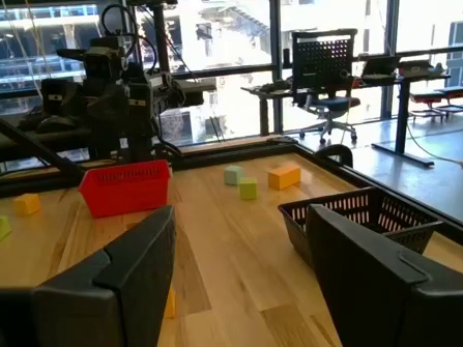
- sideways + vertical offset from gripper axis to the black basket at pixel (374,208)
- 212 mm to the right, 170 mm down.
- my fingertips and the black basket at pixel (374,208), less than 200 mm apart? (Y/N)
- N.
